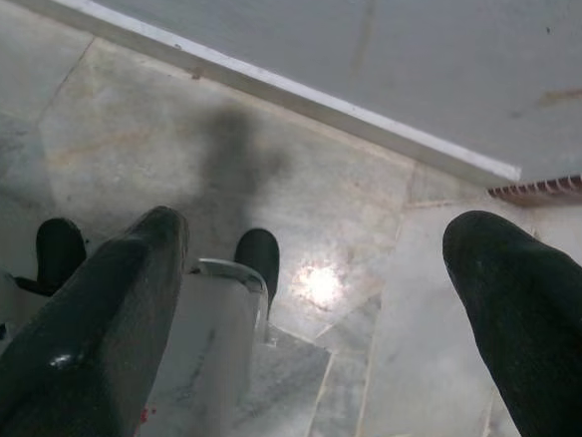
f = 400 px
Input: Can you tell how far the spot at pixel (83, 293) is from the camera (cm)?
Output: 6.3
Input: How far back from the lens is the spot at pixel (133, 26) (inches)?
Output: 21.7
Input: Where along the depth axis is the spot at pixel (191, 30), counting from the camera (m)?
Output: 0.508
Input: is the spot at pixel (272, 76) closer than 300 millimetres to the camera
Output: no
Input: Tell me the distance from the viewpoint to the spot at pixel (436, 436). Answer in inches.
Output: 25.3
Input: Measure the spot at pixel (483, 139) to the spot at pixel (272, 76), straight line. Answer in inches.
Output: 11.3
